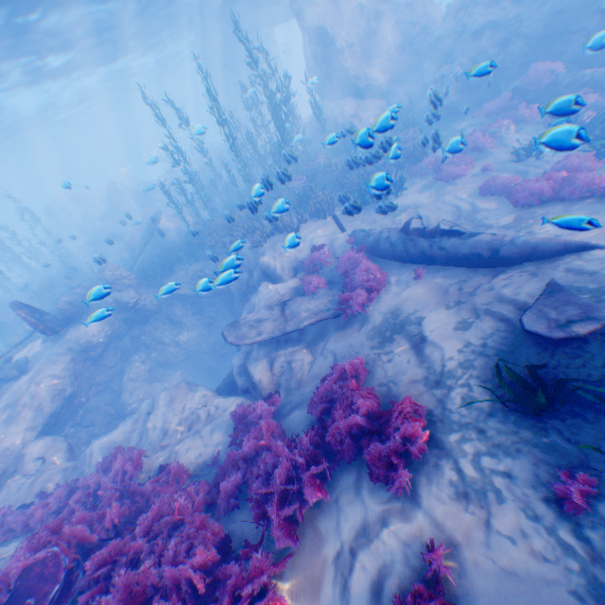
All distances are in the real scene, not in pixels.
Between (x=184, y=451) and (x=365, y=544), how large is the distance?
580 centimetres

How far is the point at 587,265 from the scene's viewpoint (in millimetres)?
5340

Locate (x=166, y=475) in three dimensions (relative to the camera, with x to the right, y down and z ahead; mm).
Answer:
(-3199, 4090, 7133)

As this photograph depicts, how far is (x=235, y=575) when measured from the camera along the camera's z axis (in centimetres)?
416

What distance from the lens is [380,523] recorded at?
3.94 metres

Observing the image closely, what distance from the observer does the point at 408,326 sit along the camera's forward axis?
690cm

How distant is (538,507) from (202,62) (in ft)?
143

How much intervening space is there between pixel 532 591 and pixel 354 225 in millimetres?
12219

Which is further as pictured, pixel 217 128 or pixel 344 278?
pixel 217 128

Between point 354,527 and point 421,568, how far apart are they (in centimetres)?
89

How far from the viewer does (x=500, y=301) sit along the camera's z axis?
585cm

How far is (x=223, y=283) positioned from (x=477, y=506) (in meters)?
5.98

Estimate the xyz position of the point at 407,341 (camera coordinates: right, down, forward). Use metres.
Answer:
(2.26, 0.84, 6.50)

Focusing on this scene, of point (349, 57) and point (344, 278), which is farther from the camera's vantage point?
point (349, 57)

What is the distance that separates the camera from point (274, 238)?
46.9 ft

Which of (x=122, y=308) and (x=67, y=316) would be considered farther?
(x=122, y=308)

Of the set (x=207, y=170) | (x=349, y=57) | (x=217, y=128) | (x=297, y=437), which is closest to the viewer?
(x=297, y=437)

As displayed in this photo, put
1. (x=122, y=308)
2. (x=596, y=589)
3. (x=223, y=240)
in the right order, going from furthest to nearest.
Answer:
(x=223, y=240), (x=122, y=308), (x=596, y=589)

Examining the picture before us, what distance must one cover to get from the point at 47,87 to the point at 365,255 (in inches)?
1284

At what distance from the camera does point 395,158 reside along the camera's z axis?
7715mm

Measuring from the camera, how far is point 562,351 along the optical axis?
4.31 m

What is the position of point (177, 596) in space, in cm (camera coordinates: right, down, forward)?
(-176, 413, 425)

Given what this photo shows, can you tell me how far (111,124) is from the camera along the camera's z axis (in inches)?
2825
